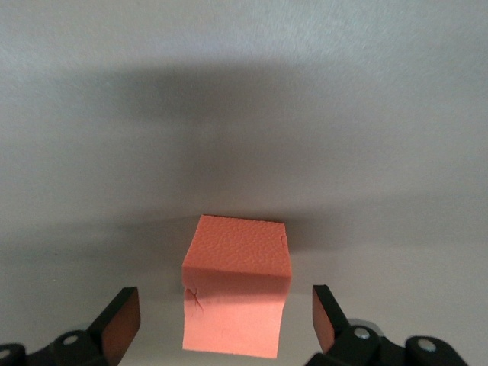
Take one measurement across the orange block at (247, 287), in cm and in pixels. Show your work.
Real span ~ 5.7 cm
Edges: (183, 281), (288, 291)
Span in the image = sqrt((288 - 183)**2 + (291 - 281)**2) = 105 px
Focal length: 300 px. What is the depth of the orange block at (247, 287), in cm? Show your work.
Distance from the camera = focal length * real span / span in the image = 300 * 5.7 / 105 = 16.3 cm
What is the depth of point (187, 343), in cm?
17.3
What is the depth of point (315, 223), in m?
0.207
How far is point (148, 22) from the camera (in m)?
0.164
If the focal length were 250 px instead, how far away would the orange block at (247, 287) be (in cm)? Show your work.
Distance from the camera = focal length * real span / span in the image = 250 * 5.7 / 105 = 13.6 cm
